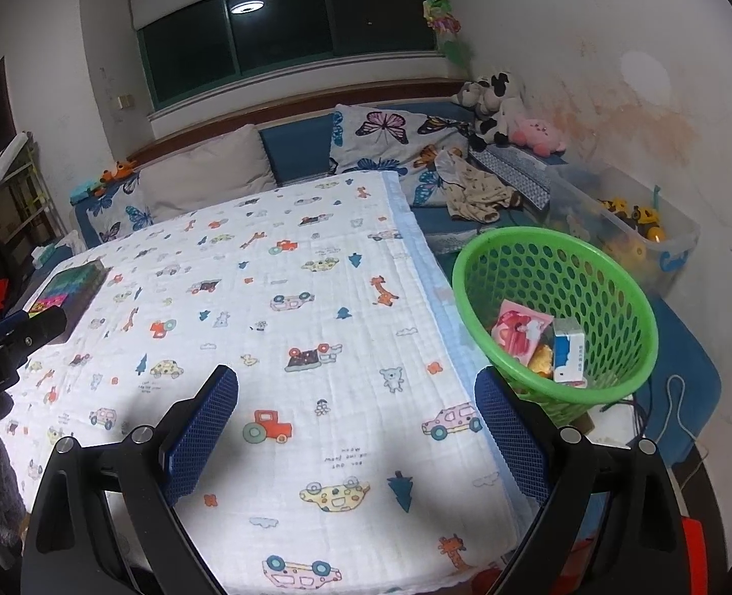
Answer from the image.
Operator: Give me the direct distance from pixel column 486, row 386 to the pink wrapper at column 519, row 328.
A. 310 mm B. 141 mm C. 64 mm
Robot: A.
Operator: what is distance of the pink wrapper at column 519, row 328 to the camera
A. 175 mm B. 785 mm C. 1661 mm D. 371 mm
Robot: D.
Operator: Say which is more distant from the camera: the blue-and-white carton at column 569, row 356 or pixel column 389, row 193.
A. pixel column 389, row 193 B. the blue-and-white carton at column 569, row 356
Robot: A.
